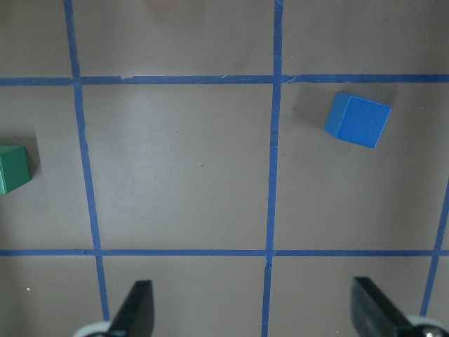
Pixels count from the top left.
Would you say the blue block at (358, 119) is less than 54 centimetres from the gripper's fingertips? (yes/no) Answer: Yes.
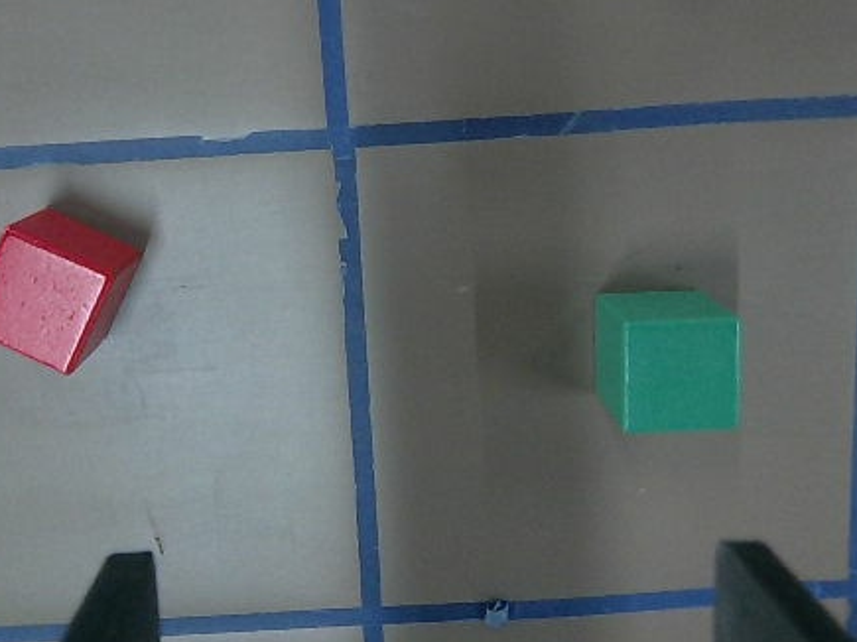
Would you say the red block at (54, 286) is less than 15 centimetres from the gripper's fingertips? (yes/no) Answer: No.
